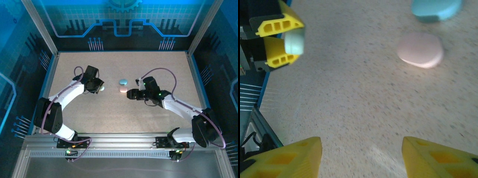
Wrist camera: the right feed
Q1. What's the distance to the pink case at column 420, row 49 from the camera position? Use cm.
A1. 18.1 centimetres

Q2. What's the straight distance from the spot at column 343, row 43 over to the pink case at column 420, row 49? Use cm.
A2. 18.3 centimetres

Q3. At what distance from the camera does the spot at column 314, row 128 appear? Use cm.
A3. 33.1 centimetres

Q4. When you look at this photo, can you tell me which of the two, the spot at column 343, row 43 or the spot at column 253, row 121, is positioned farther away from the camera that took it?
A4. The spot at column 253, row 121

